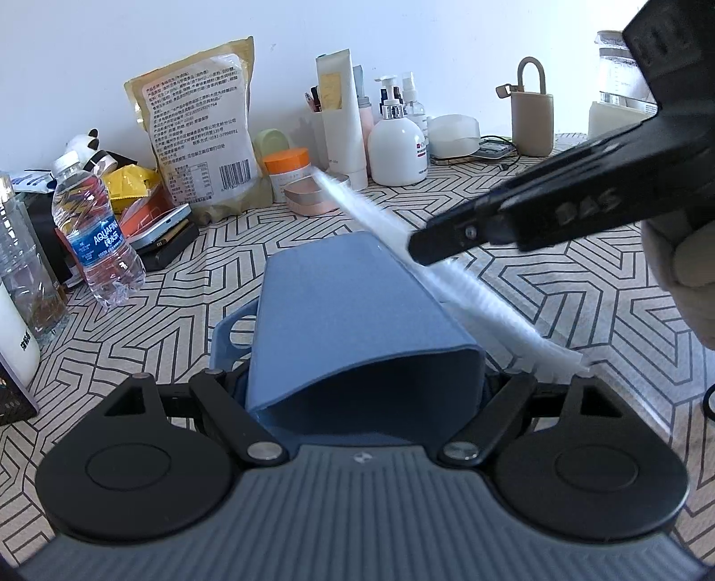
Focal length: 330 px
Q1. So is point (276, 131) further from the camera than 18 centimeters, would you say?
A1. Yes

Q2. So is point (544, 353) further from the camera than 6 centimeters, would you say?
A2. Yes

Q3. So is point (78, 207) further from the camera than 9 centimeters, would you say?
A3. Yes

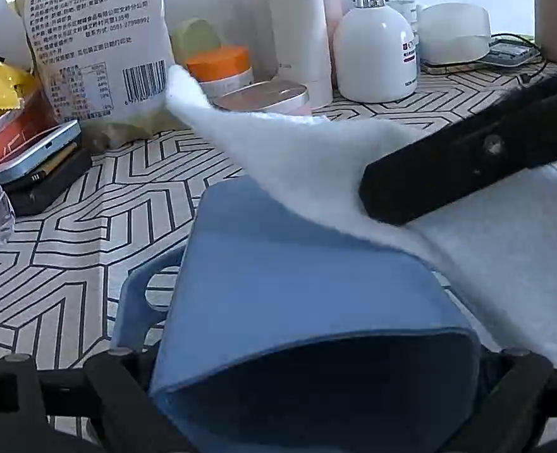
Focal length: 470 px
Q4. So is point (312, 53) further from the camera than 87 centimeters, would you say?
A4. No

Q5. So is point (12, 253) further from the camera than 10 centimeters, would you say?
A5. Yes

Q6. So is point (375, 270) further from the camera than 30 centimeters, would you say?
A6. No

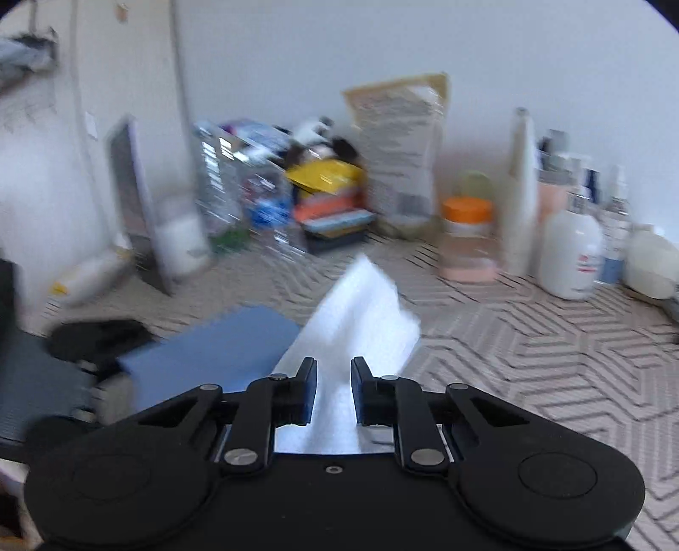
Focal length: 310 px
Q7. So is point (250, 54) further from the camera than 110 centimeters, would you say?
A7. No

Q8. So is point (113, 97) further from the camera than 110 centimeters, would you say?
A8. No

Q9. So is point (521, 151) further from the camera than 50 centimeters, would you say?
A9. No

